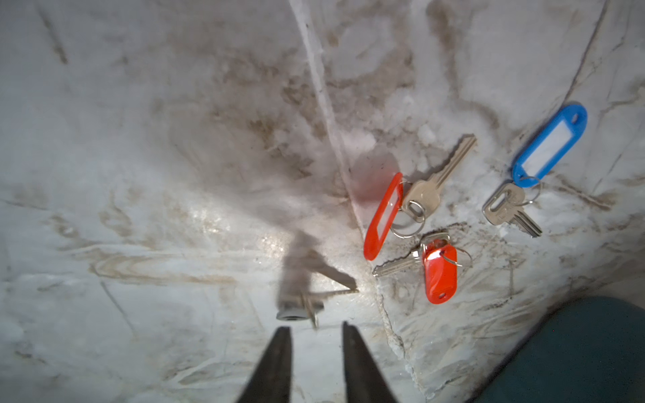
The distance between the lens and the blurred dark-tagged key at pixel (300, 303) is 14.8 centimetres.
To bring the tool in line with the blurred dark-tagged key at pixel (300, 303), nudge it left.
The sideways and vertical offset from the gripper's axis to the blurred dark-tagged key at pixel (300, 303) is 1.2 centimetres to the left and 3.0 centimetres down.
